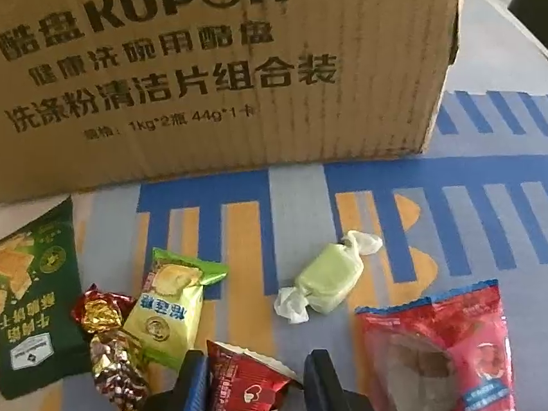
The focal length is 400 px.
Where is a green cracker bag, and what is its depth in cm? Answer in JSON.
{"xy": [36, 307], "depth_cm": 14.1}
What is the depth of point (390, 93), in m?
0.135
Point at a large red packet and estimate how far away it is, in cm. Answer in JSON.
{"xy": [450, 365], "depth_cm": 10.9}
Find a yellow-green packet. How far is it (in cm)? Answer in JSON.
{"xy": [171, 317], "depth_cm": 13.4}
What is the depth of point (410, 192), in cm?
16.3
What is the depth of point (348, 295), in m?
0.143
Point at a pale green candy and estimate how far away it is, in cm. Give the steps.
Position in the image: (328, 288)
Edge pixels: (312, 259), (347, 296)
Apparent size = √((347 - 312)² + (296 - 259)²) = 51 px
Actual size ≈ 1.8 cm
Depth = focal length · actual size / apparent size = 400 · 1.8 / 51 = 14.1 cm
